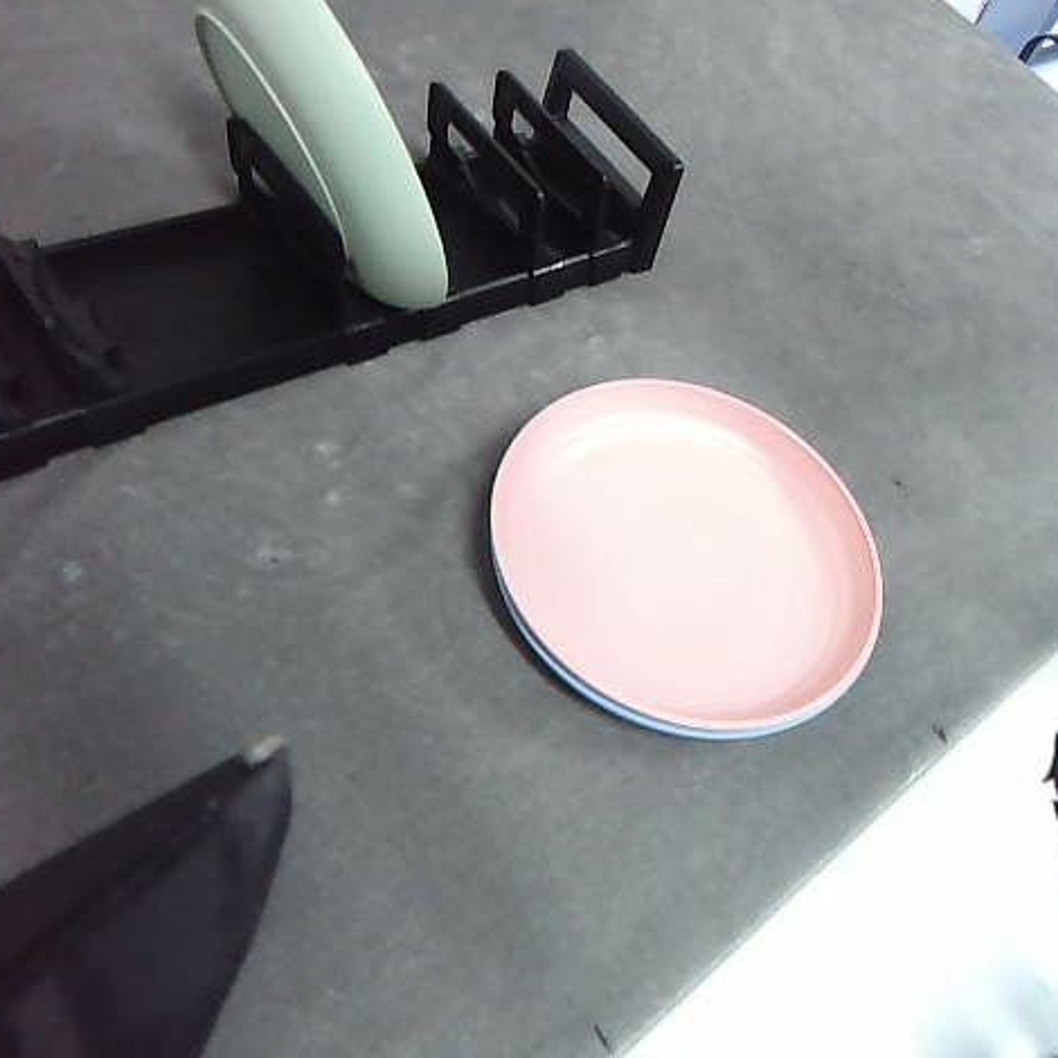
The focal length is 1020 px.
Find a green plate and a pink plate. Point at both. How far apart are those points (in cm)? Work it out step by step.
Green plate: at (323, 136), depth ≈ 41.7 cm
Pink plate: at (685, 552), depth ≈ 52.5 cm
Difference across the image ≈ 22.8 cm
Depth difference = 52.5 − 41.7 = 10.8 cm
Distance = √(difference across the image² + depth difference²) = √(22.8² + 10.8²) = 25.2 cm
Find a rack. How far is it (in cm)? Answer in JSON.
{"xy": [142, 316], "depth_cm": 51.6}
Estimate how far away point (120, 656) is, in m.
0.421
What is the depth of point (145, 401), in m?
0.475
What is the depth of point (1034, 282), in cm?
77.9
